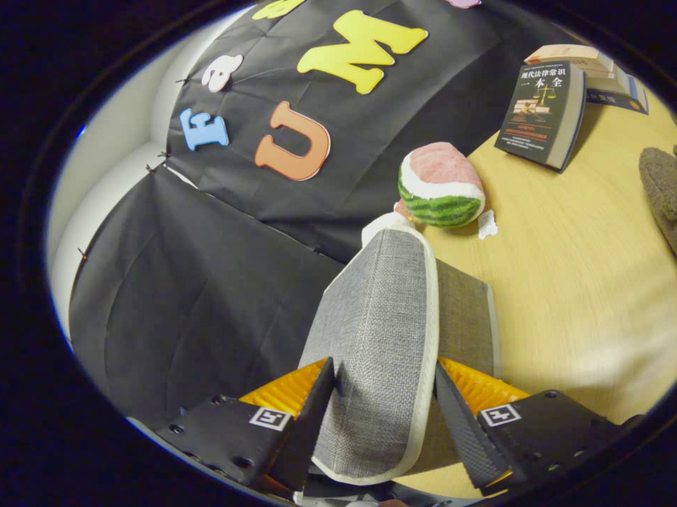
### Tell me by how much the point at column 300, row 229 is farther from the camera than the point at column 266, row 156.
8.9 in

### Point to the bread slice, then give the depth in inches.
Not found

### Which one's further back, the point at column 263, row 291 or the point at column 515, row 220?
The point at column 263, row 291

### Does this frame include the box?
Yes

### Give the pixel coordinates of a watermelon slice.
column 441, row 185

